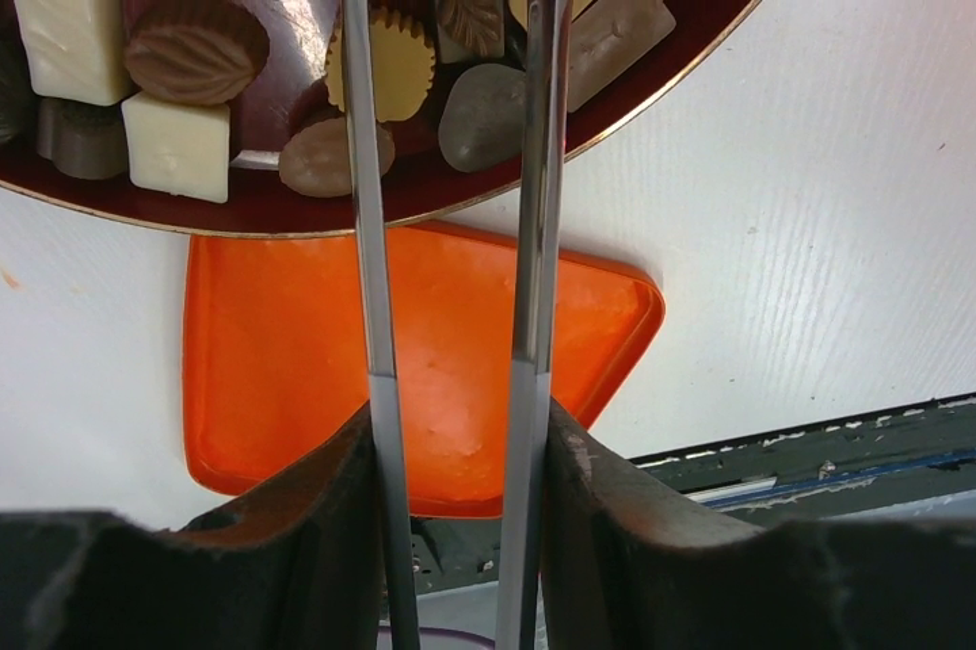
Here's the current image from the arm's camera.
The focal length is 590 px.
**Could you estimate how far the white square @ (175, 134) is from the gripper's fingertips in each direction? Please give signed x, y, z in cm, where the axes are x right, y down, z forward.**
[-8.0, -7.2, 1.3]

